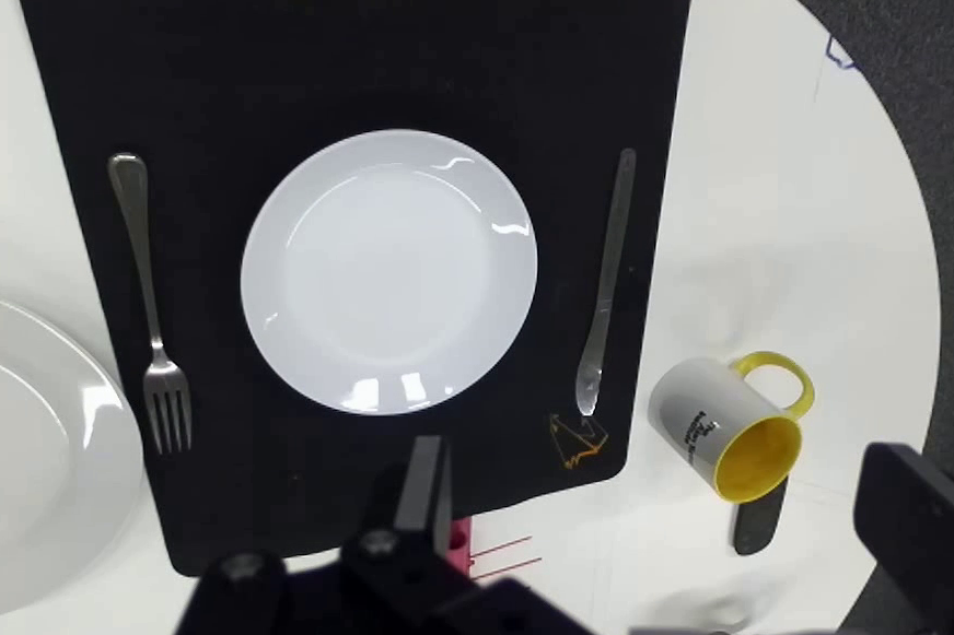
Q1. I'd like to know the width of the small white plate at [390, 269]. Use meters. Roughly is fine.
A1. 0.19 meters

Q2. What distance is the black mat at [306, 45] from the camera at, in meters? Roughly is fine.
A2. 0.40 meters

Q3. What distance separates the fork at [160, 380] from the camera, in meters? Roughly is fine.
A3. 0.46 meters

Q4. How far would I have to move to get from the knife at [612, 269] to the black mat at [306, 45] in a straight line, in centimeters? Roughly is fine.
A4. 26 centimeters

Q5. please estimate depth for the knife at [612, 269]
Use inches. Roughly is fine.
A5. 22 inches

